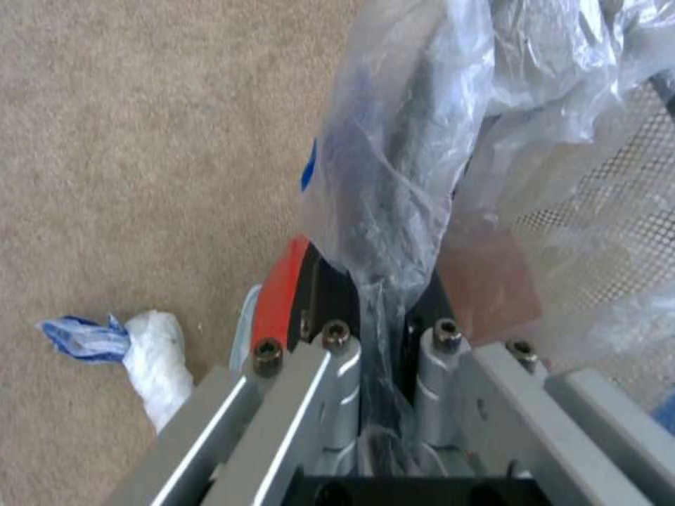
| distance from the surface at [239, 136] to the surface at [156, 381] (mm) | 234 |
| the surface at [239, 136] distance from lens (mm) | 436 |
| camera range to the surface at [164, 178] (mm) | 409 |
| the surface at [316, 86] observed depth (mm) | 469 |
